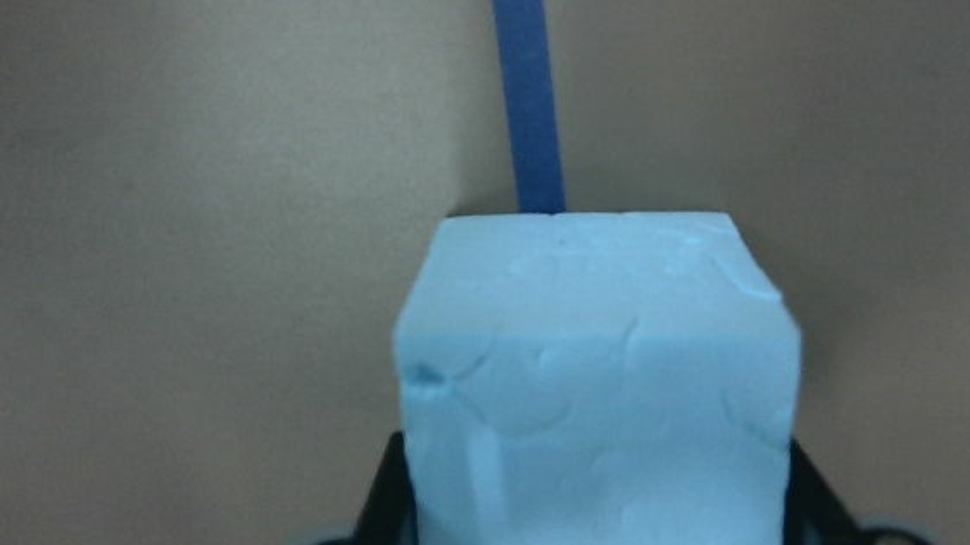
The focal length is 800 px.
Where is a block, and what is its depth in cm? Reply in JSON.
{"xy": [599, 364], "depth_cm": 11.7}
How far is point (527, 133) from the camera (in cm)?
16.4
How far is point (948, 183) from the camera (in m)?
0.162
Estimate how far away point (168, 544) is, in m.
0.207
